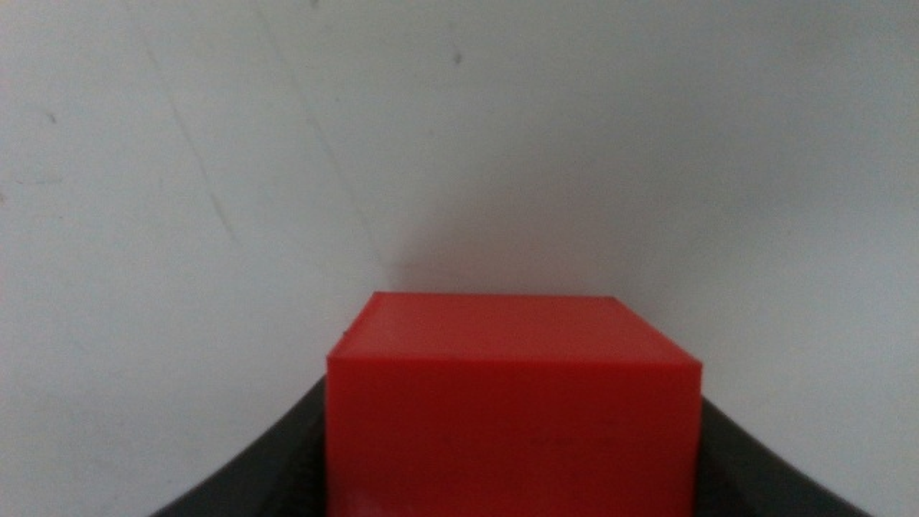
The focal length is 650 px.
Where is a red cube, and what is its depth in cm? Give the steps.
Position in the image: (514, 401)
Edges: (326, 404), (700, 404)
Span in pixels = 700 - 326 = 374 px
True span ≈ 5.1 cm
Distance = focal length * true span / span in pixels = 650 * 5.1 / 374 = 8.9 cm
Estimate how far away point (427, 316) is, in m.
0.11
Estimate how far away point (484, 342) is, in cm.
9.3
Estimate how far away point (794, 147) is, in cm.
13.7
